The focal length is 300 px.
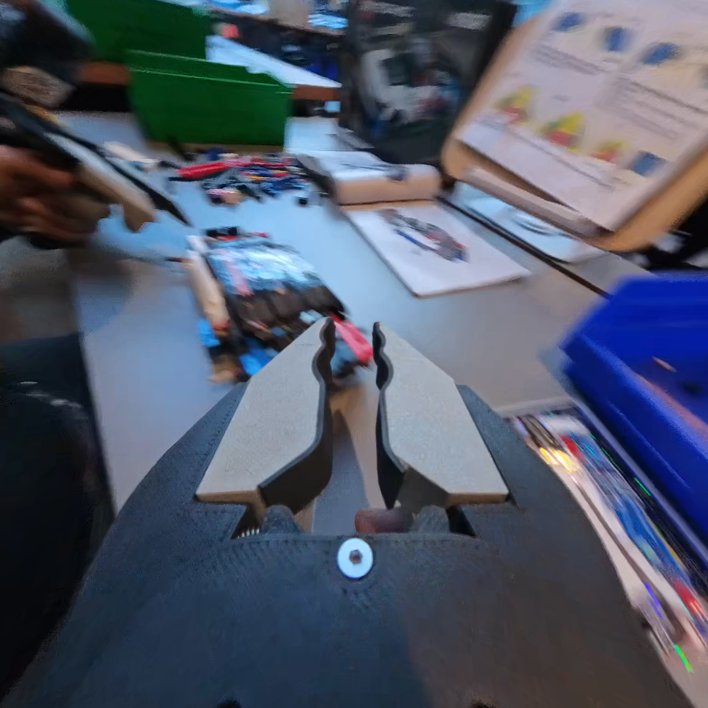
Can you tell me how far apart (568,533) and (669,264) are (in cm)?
233.7

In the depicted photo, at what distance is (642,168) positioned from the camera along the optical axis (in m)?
0.38

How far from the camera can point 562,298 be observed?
404 mm

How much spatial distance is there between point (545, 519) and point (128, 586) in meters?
0.08

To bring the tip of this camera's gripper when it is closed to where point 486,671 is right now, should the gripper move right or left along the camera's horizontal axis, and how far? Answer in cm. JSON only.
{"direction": "right", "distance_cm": 1.8}

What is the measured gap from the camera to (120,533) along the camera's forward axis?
56 millimetres

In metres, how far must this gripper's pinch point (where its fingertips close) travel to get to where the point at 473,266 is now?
0.34

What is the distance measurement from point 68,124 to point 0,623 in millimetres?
784

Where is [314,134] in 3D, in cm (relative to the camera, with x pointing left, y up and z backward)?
(10.2, 56.5, -76.5)

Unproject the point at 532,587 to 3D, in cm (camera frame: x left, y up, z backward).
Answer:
(-2.8, -3.7, -4.7)

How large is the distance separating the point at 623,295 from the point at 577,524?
0.937ft

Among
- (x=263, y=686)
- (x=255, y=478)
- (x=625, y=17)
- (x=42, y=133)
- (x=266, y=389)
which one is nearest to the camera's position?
(x=263, y=686)

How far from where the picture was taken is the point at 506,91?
18.22 inches

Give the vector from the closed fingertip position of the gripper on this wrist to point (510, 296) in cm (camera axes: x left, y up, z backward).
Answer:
(-20.5, 6.2, -23.6)

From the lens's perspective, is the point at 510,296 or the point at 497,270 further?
the point at 497,270

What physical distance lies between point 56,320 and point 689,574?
1.62 m

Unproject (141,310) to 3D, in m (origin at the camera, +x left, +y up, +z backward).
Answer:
(0.201, 0.041, -0.280)

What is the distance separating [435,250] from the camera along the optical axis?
436 mm

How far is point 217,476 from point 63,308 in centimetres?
154.1

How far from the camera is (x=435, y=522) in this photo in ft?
0.19

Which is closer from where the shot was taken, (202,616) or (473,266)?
(202,616)

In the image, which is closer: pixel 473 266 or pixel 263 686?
pixel 263 686

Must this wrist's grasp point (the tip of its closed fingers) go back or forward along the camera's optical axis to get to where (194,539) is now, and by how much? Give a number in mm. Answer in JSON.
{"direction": "back", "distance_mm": 97}

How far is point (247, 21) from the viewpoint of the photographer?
304.4cm

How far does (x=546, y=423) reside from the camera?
0.854 feet

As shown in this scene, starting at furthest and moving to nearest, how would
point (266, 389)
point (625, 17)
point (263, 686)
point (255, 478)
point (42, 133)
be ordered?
point (625, 17) > point (42, 133) > point (266, 389) > point (255, 478) > point (263, 686)

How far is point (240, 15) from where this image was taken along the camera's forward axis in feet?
9.96
